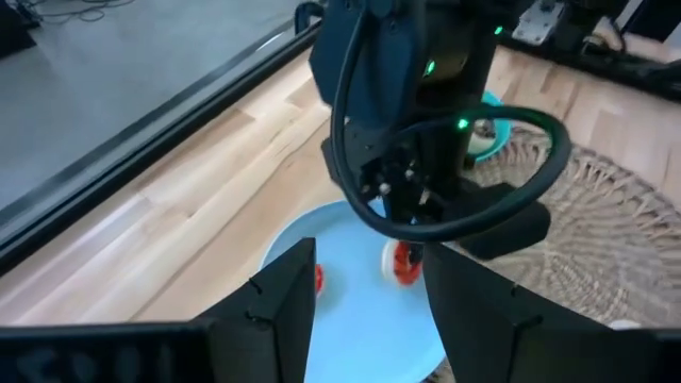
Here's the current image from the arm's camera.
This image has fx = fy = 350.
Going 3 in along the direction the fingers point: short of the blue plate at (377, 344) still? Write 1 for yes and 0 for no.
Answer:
1
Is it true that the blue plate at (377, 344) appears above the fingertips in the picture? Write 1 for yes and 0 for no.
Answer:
0
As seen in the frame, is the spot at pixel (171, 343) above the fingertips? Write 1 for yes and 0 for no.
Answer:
0
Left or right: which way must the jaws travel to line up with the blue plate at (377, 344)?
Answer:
right
